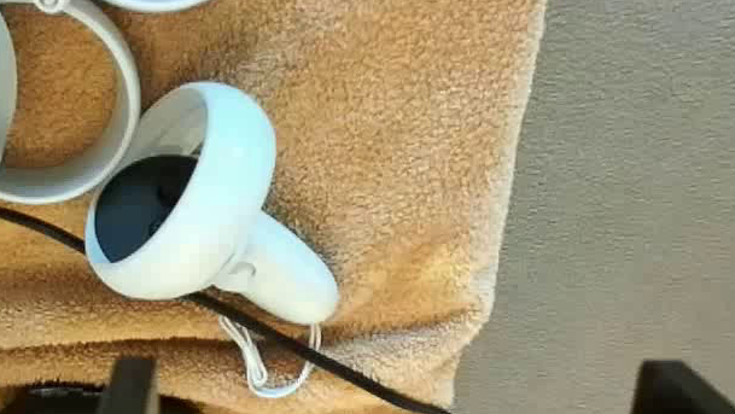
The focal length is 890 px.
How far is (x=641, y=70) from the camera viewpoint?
138.6 cm

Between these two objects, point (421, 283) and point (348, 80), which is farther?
point (421, 283)

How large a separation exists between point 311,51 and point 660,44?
3.573ft

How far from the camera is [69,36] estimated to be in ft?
1.189

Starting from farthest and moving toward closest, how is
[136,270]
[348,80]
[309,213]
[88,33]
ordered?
[309,213], [348,80], [88,33], [136,270]

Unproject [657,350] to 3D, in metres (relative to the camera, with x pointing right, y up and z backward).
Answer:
(0.495, -0.254, -1.623)

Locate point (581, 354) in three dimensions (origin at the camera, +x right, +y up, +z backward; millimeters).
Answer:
(364, -258, -1598)

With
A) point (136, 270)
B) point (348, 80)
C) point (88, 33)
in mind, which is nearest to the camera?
point (136, 270)

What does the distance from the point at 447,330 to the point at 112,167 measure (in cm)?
19.6

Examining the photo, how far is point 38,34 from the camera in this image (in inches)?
14.11

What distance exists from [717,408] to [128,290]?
0.251 meters

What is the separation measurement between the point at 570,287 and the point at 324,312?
116.4 cm

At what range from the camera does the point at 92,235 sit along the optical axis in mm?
368

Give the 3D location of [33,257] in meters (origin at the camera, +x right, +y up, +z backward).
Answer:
(-0.154, -0.022, -0.391)

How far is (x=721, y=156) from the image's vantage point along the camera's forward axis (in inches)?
58.17

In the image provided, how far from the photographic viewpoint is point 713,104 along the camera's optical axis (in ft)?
4.707

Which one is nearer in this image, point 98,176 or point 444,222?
point 98,176

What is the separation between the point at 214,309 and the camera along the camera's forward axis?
40.8cm

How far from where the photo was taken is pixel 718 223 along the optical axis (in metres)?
1.532

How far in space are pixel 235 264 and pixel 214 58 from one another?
9.0 centimetres

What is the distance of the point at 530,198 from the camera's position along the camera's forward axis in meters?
1.441

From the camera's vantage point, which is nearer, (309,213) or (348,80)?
(348,80)

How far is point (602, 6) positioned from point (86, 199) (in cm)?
108.0
